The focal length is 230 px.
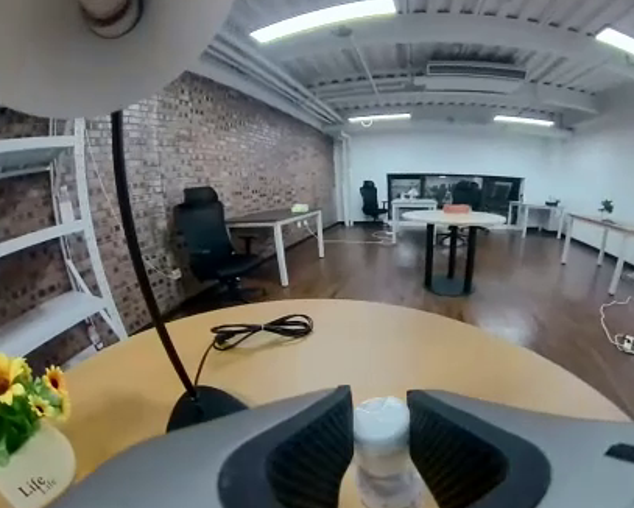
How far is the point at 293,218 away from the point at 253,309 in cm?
217.8

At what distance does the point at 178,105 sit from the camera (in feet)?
6.960

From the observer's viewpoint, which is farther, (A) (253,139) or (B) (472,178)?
(B) (472,178)

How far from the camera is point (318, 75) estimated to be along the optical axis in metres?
3.561

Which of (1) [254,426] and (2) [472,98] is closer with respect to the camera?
(1) [254,426]

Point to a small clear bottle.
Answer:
[388,474]

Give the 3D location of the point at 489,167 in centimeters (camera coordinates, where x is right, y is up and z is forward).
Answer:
(387.8, 210.6, 433.5)

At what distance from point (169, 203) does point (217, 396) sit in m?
2.389

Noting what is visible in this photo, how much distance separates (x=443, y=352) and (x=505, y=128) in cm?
611.0

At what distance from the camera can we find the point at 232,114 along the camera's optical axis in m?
2.842

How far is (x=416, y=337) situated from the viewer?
390 mm

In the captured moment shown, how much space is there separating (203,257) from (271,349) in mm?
1809

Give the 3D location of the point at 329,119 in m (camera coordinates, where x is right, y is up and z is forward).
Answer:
(0.174, 3.031, 4.967)

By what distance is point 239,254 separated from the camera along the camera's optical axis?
7.833 feet

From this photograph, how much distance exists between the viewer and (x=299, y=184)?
14.885 feet

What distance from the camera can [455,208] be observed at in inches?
87.56

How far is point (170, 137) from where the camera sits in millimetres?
2119

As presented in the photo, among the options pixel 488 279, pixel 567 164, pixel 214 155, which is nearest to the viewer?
pixel 488 279
